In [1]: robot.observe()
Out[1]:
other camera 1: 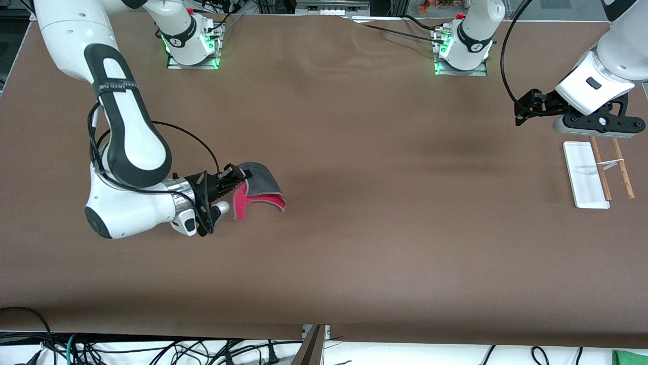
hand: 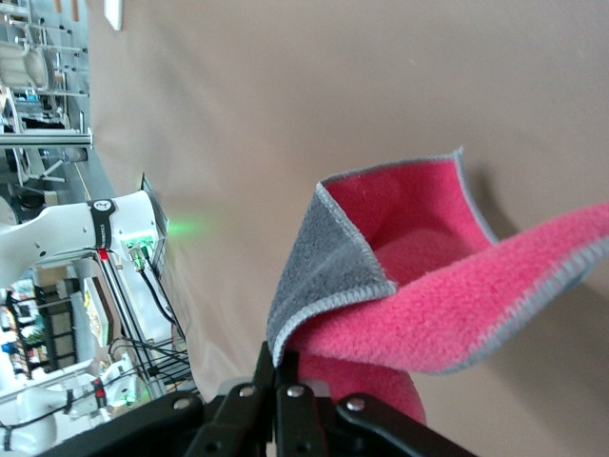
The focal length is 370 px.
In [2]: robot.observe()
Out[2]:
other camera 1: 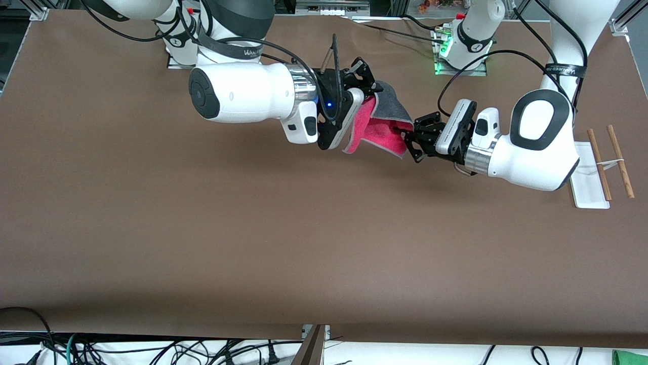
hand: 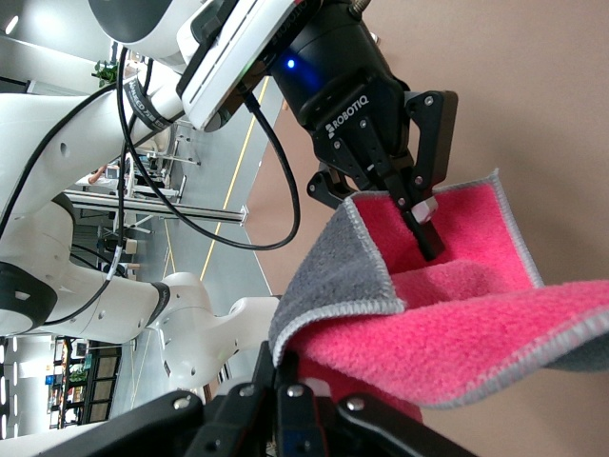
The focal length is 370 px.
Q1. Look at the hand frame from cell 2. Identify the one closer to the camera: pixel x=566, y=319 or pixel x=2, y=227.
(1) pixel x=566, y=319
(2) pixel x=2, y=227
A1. 1

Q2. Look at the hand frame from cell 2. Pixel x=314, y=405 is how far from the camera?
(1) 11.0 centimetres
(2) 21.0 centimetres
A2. 1

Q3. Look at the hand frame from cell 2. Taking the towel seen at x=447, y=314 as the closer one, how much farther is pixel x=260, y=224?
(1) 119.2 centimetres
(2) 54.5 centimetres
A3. 1

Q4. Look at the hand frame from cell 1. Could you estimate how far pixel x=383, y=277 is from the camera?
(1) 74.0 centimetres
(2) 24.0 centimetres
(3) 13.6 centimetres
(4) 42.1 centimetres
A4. 3

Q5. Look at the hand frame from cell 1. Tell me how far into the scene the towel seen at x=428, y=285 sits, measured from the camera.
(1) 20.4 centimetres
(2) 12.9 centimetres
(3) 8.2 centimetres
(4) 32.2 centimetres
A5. 2

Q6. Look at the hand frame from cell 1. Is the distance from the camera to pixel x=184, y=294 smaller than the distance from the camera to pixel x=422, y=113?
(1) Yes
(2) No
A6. 2

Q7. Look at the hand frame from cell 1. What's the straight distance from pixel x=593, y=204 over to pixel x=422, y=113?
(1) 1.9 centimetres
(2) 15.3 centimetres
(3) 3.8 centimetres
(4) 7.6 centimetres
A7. 2

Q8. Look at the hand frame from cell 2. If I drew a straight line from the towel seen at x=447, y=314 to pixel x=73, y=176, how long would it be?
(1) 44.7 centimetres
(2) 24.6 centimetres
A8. 1

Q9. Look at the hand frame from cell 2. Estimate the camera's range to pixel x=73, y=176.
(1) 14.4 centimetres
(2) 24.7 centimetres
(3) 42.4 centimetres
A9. 3

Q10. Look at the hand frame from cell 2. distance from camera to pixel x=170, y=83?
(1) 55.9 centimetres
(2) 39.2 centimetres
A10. 2

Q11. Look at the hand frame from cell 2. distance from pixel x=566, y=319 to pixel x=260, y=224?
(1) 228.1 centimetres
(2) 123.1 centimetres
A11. 2

